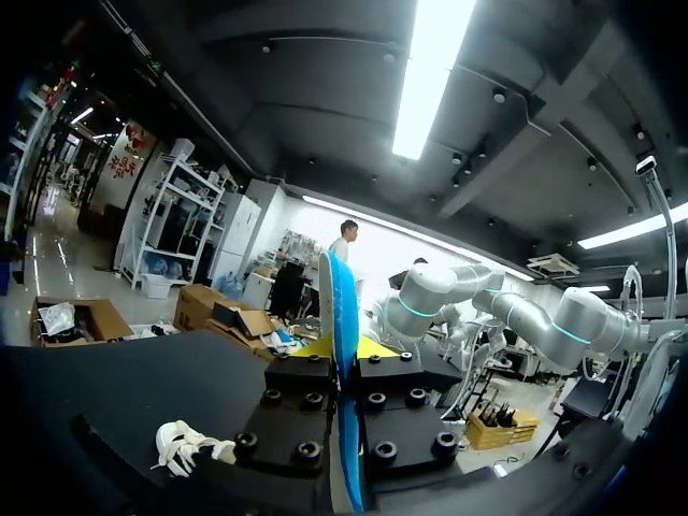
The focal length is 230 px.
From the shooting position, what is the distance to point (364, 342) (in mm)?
104

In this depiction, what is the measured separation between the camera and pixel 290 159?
495.7 cm

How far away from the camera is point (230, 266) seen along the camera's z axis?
4.008 metres

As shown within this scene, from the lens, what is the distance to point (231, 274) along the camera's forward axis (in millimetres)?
4102

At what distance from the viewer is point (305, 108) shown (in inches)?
120.20

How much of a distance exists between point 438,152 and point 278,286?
3357 millimetres

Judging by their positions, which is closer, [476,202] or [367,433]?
[367,433]

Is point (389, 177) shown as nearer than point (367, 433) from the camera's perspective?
No

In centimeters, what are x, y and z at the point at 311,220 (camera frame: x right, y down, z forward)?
(-81.9, -73.2, 526.2)

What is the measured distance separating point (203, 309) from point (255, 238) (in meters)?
3.299

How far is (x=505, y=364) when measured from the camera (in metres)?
1.687

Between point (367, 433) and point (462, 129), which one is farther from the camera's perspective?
point (462, 129)

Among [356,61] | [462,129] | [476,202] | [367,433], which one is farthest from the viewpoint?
[476,202]

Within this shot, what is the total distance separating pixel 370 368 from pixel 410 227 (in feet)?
15.829

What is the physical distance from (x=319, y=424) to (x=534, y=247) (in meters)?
6.254

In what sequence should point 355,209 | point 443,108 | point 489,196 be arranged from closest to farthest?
point 443,108 < point 489,196 < point 355,209

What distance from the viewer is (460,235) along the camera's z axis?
445.0cm

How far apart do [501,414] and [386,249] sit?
4009mm

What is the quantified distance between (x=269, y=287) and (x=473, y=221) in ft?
14.577

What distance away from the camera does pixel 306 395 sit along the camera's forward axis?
0.219 ft

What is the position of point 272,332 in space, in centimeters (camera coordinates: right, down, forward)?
(-54.0, 59.2, 153.3)

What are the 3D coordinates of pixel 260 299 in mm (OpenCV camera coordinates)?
(-1547, 857, 3857)

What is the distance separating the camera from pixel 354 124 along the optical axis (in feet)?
10.385
